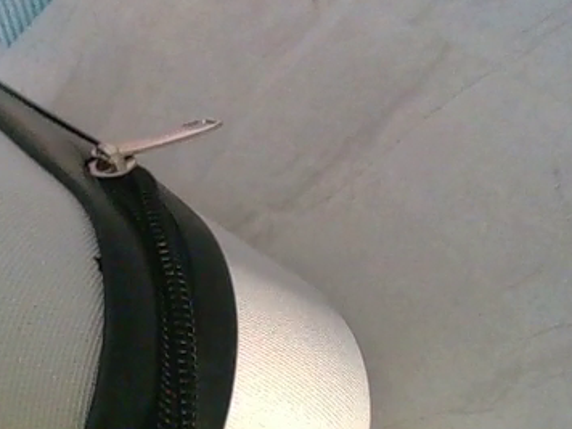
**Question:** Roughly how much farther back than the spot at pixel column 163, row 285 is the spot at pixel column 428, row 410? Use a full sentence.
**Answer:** The distance from the camera to the spot at pixel column 428, row 410 minus the distance to the spot at pixel column 163, row 285 comes out to 81 mm.

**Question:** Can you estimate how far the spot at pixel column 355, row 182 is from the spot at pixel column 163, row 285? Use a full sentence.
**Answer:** Going straight from the spot at pixel column 163, row 285 to the spot at pixel column 355, row 182 covers 143 mm.

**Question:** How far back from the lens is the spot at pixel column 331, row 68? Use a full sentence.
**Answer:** The spot at pixel column 331, row 68 has a depth from the camera of 277 mm.

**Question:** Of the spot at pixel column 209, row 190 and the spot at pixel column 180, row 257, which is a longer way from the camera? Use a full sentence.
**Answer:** When the spot at pixel column 209, row 190 and the spot at pixel column 180, row 257 are compared by camera distance, the farther is the spot at pixel column 209, row 190.

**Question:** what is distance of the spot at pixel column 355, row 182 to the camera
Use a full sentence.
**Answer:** In camera coordinates, the spot at pixel column 355, row 182 has a depth of 244 mm.

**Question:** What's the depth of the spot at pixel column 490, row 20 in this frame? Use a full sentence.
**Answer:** The spot at pixel column 490, row 20 appears at a camera distance of 231 mm.

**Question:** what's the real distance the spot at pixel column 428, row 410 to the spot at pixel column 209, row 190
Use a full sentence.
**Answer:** As the crow flies, the spot at pixel column 428, row 410 to the spot at pixel column 209, row 190 is 152 mm.

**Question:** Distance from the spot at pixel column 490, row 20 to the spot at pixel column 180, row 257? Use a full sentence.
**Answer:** The actual distance between the spot at pixel column 180, row 257 and the spot at pixel column 490, row 20 is close to 165 mm.

